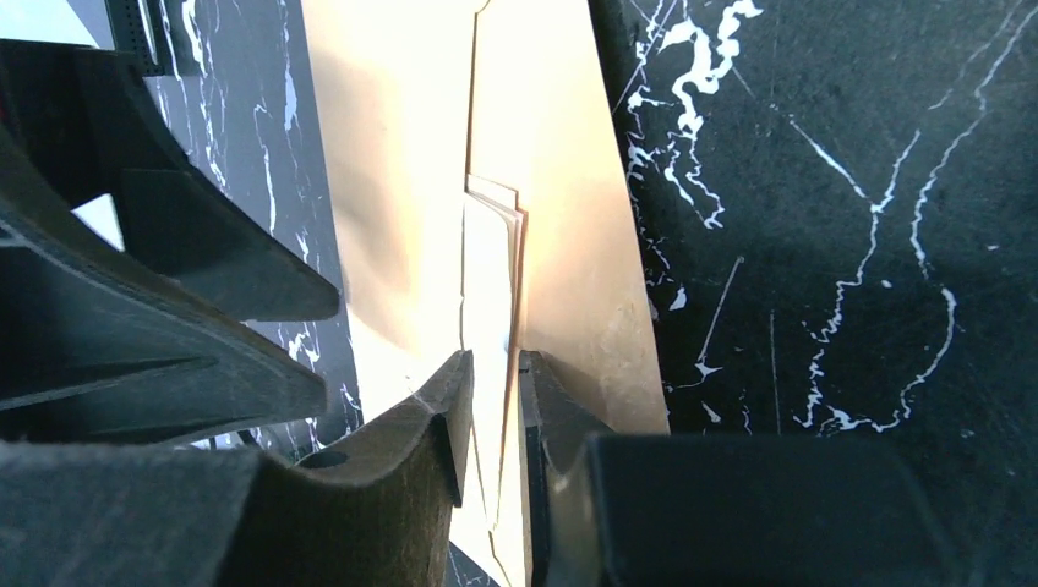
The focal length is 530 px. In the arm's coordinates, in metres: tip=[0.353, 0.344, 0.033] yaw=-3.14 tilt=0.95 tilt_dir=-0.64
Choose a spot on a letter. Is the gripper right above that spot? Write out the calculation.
Letter: pixel (490, 281)
Going straight down, the gripper lands at: (520, 350)
Gap right in the picture: about -0.013 m
Gap up in the picture: about 0.018 m
Picture right, in the arm's axes = (cos(yaw), sin(yaw)) = (cos(-3.14), sin(-3.14)) = (-1.000, -0.002)
Picture up, in the arm's axes = (-sin(yaw), cos(yaw)) = (0.002, -1.000)
Move = gap right * picture right + gap up * picture up = -0.013 * (-1.000, -0.002) + 0.018 * (0.002, -1.000) = (0.013, -0.018) m
New position = tip + move = (0.353, 0.344) + (0.013, -0.018) = (0.366, 0.326) m
Distance to move = sqrt(0.013^2 + (-0.018)^2) = 0.022 m
Lined up (within 0.02 m)? 0.022 >= 0.02, so no
